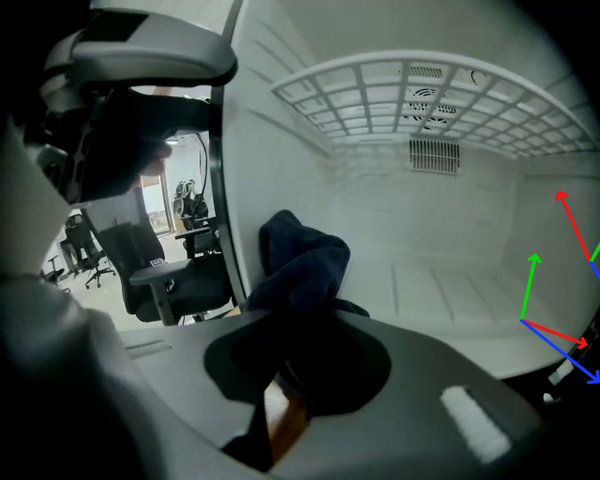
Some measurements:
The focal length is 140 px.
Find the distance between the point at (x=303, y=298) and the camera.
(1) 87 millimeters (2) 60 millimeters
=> 1
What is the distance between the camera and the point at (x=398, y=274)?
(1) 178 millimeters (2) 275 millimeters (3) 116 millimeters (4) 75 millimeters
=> 1
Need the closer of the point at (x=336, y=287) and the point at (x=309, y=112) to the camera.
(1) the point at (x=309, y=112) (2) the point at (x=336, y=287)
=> 2
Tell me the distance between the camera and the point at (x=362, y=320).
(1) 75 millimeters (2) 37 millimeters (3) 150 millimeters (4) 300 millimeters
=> 1
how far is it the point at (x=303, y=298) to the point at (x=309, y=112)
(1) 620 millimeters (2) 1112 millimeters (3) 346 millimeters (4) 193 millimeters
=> 4
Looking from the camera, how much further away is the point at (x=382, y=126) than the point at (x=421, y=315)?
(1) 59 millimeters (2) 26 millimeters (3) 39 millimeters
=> 3
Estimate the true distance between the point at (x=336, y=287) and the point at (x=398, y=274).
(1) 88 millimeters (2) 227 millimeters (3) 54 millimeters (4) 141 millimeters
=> 4
